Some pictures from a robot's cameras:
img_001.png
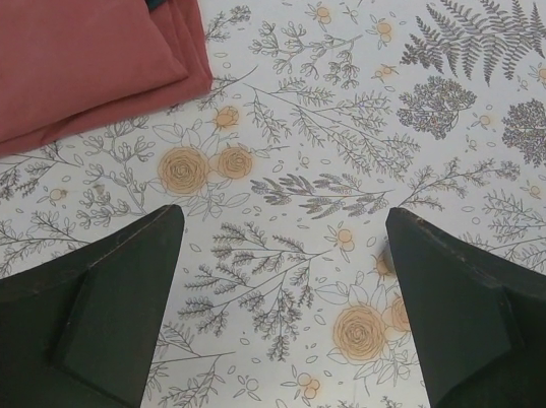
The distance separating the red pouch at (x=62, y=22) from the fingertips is 0.27 m.
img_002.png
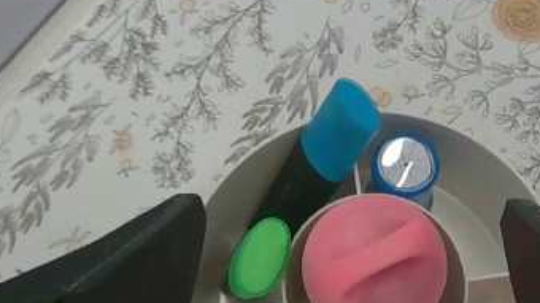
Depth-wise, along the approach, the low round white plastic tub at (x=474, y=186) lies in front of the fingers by 0.08 m.
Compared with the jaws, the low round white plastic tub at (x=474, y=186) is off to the right.
